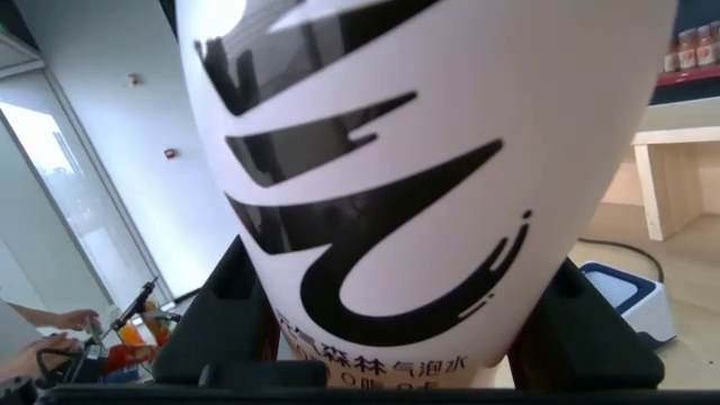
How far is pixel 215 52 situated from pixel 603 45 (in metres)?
0.048

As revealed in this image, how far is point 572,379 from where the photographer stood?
0.215 feet

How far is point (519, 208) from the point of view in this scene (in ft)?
0.173

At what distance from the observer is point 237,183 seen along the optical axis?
2.29 inches

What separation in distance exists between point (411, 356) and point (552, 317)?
3.1 centimetres

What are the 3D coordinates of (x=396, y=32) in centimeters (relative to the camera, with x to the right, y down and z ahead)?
(0.4, -1.9, 4.1)

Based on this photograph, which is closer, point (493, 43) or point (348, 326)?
point (493, 43)

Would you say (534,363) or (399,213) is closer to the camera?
(399,213)

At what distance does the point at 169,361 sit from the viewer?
6.6 cm

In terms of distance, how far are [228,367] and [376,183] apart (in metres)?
0.041

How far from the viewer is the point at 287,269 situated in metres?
0.063

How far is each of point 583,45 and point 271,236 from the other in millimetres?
50

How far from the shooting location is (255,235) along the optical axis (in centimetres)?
6.3

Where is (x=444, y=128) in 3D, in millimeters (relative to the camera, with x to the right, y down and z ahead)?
(11, -9, 45)

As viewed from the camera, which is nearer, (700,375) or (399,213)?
(399,213)

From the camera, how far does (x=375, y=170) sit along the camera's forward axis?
0.159 ft

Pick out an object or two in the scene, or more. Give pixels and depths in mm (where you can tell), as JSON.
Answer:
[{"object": "bottle", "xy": [428, 169], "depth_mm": 48}, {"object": "scanner", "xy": [630, 298]}]

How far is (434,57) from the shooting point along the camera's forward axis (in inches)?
1.63
